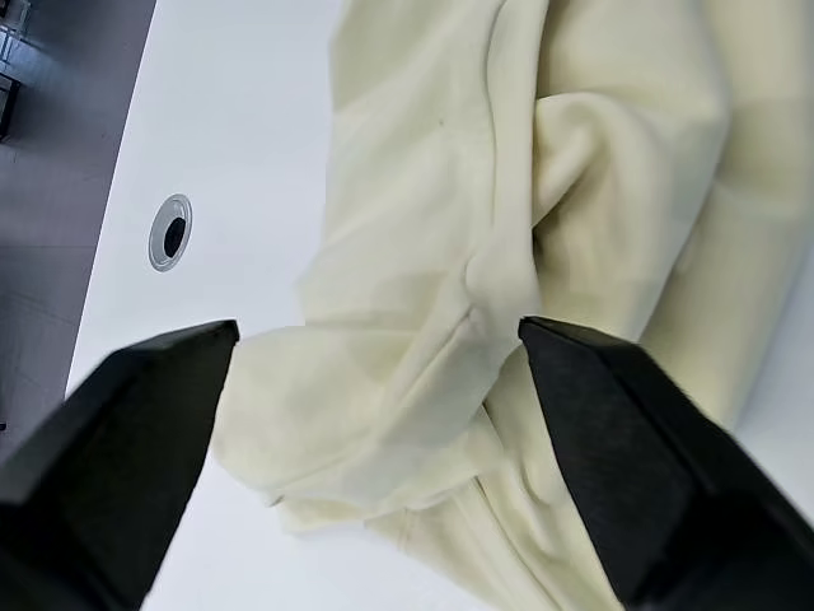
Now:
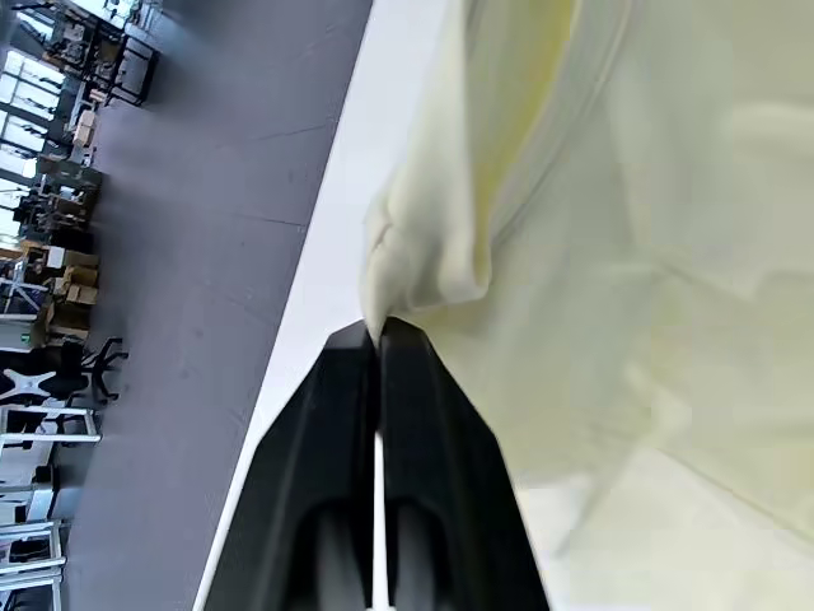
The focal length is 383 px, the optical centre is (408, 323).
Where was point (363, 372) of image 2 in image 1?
on the gripper
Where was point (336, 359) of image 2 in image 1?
on the gripper
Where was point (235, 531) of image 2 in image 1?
on the gripper
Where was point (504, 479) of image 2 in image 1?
on the gripper
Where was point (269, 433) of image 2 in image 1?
on the gripper
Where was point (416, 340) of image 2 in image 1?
on the gripper
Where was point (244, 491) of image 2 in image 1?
on the gripper
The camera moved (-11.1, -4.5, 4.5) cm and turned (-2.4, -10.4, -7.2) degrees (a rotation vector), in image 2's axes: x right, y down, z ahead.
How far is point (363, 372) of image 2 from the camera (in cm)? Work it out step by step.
In image 1: it moves with the camera, so can't triangulate
Depth by eye ≈ 6.8 cm
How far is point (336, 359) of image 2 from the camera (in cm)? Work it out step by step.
In image 1: it moves with the camera, so can't triangulate
Depth by eye ≈ 7.1 cm
